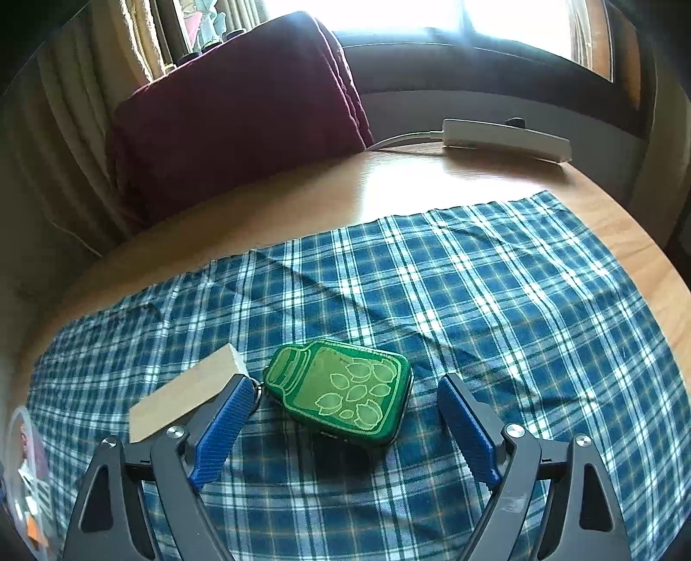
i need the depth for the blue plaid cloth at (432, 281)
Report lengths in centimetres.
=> ~16.0 cm
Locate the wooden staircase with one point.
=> wooden staircase not found
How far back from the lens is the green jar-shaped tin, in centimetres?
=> ~10.5 cm
